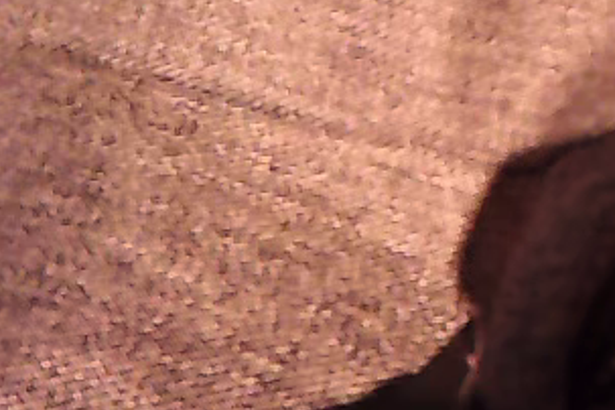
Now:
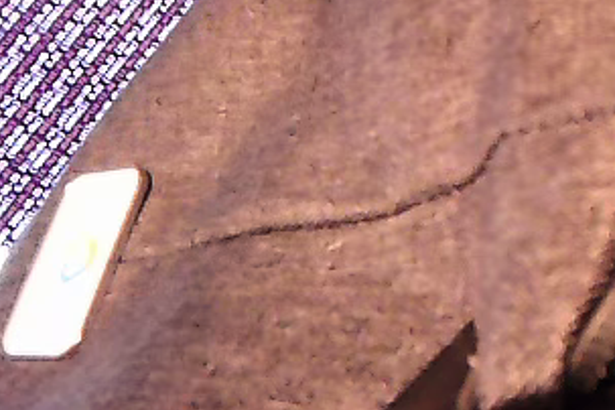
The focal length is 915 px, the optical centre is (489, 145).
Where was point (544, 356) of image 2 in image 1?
moved
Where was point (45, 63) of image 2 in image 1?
out of view
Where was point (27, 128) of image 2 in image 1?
out of view
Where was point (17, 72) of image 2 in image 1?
out of view
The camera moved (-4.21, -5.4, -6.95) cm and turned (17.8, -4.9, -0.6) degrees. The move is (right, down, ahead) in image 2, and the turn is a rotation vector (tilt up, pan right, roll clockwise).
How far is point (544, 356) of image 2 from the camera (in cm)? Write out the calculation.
Same point in image 1: it moved, so can't triangulate
Depth: about 10.9 cm
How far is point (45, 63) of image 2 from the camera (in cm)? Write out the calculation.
Same point in image 1: out of view, so can't triangulate
Depth: about 51.4 cm
